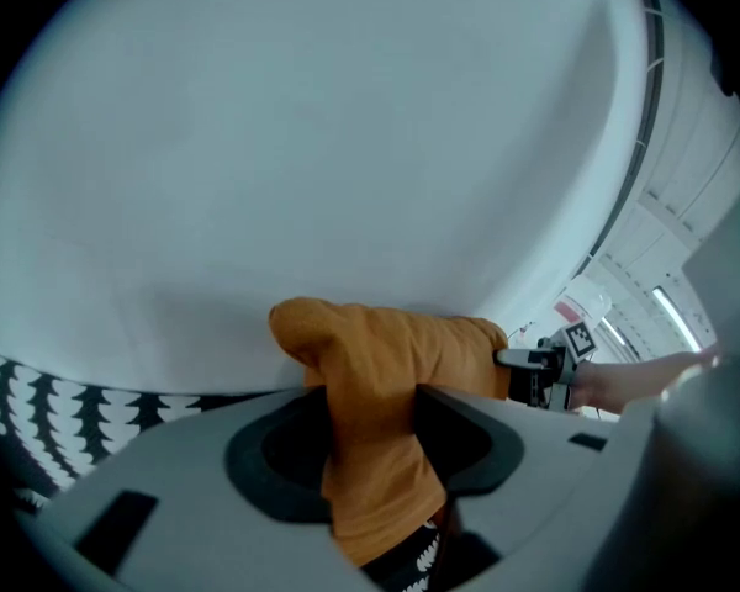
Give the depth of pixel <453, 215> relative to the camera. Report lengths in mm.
It's 140 millimetres away.
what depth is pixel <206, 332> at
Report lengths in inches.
Estimated at 3.9 inches.
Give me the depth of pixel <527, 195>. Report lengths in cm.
Depth: 16.9 centimetres.
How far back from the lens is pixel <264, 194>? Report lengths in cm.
Somewhere near 7.6 centimetres.
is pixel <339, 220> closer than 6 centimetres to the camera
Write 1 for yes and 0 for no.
0
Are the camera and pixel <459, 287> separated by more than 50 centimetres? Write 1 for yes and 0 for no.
0
